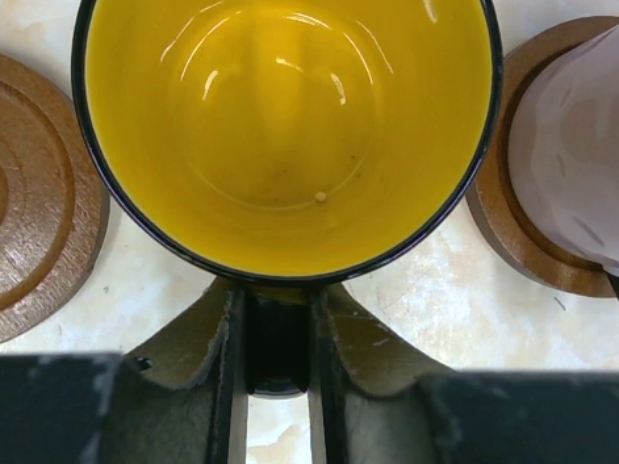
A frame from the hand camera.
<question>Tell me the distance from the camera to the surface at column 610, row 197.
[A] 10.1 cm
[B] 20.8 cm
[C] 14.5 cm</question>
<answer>[C]</answer>
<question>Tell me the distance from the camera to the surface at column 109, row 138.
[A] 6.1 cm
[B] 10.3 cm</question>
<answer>[B]</answer>
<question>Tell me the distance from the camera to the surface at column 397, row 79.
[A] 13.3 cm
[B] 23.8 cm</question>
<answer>[A]</answer>
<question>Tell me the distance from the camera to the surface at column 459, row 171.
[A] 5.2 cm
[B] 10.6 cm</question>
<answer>[B]</answer>
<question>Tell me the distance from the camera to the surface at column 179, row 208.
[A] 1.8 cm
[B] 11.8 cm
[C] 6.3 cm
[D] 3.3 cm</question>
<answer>[B]</answer>
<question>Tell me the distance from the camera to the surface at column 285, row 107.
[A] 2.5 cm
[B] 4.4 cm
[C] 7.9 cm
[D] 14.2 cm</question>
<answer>[D]</answer>
